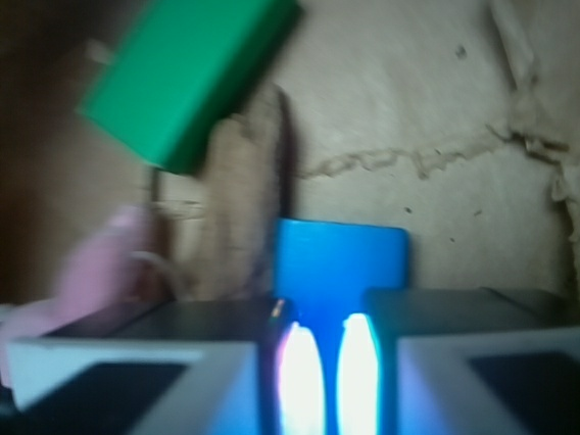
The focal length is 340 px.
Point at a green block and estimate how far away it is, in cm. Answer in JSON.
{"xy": [200, 43], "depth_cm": 8.4}
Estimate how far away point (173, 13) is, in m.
0.09
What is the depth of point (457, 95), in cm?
8.3
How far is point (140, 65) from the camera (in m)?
0.09
